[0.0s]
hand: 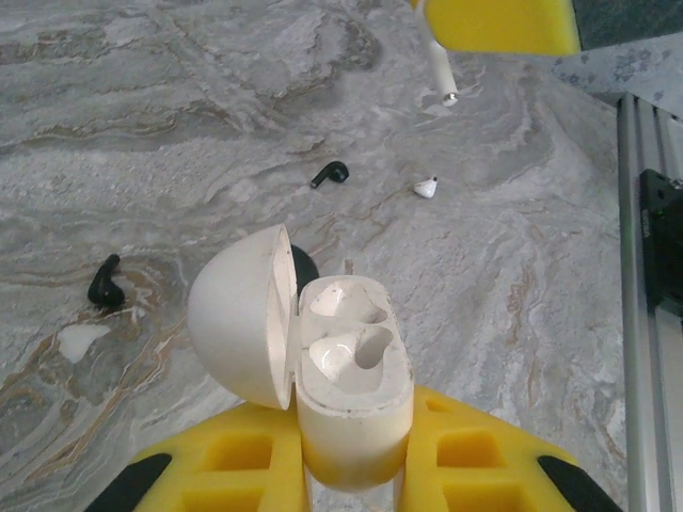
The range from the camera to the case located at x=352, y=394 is 6.6 cm.
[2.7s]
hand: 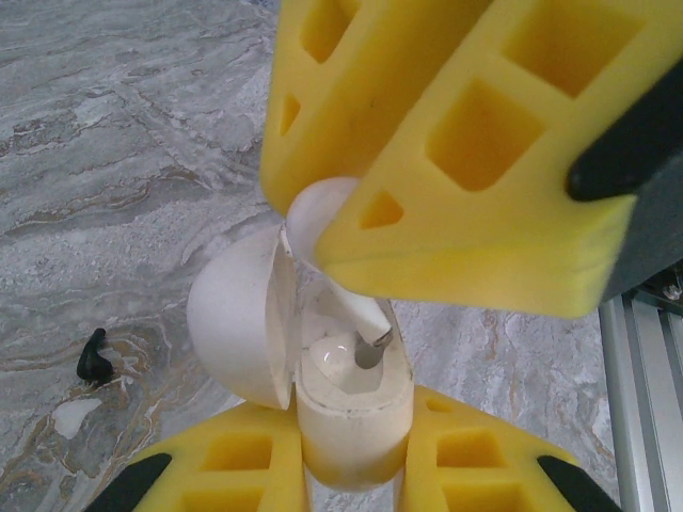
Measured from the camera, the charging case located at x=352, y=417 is 6.2 cm away.
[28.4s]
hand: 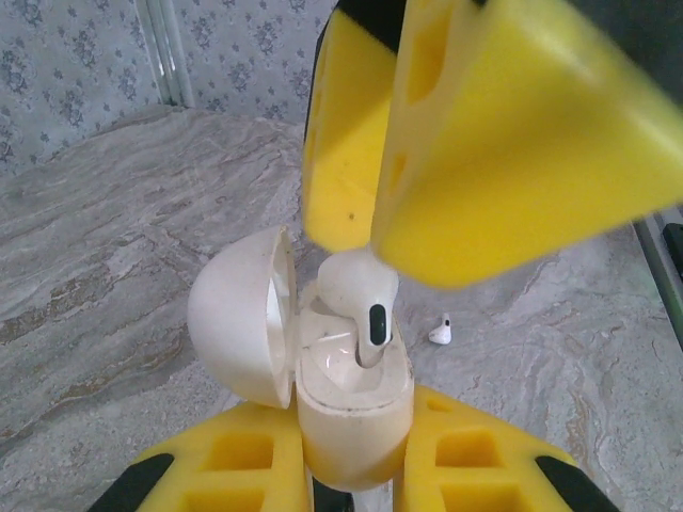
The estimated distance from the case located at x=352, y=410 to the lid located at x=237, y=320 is 2.3 cm.
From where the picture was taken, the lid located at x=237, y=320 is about 6.7 cm away.
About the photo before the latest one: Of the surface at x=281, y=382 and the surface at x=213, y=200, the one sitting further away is the surface at x=213, y=200.
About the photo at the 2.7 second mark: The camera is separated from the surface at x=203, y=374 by 23.8 cm.
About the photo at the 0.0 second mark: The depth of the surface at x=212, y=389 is 20.3 cm.
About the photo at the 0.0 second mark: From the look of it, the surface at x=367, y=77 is 42.1 cm from the camera.
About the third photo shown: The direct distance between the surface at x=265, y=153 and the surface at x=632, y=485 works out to 49.8 cm.
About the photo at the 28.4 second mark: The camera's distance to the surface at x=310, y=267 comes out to 38.1 cm.
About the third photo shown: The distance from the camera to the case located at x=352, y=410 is 6.6 cm.
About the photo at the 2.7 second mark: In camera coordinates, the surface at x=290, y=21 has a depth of 6.8 cm.
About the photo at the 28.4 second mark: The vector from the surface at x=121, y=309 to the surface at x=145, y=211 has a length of 14.6 cm.
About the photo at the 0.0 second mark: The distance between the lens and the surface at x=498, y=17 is 10.4 cm.
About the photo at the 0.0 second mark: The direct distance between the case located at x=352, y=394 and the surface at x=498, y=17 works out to 9.8 cm.
